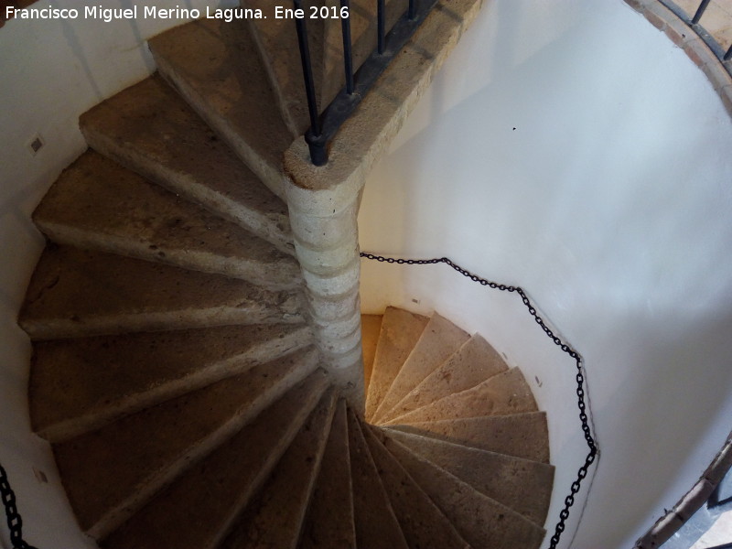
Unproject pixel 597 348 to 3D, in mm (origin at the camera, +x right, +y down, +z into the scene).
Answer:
(1615, 515, 3859)

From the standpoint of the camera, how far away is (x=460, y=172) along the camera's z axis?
4.36m

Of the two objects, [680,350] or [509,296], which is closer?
[680,350]

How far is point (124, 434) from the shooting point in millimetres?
2896

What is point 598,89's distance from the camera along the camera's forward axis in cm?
318

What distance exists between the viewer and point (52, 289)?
9.76 feet

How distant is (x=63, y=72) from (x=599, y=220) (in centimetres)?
327

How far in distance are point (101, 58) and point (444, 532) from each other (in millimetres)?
3690

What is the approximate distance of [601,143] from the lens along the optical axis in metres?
3.34

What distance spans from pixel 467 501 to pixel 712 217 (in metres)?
2.63

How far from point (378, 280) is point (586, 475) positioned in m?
2.90

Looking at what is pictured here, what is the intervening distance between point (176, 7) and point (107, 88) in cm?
63

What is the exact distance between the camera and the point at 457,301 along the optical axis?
5.65 metres

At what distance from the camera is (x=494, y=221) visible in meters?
4.55

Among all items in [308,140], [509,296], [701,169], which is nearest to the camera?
[308,140]

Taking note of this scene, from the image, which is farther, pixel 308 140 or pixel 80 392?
pixel 80 392

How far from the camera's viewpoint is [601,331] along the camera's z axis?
3.77m

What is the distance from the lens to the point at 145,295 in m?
2.97

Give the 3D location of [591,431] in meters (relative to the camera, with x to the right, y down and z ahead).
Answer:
(1.61, 1.12, 3.94)

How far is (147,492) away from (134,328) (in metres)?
0.86

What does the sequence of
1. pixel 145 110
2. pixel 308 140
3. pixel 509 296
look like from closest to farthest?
pixel 308 140 < pixel 145 110 < pixel 509 296

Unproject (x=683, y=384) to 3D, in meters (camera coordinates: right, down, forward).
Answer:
(1.54, 0.53, 2.67)

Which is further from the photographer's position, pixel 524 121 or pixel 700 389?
pixel 524 121
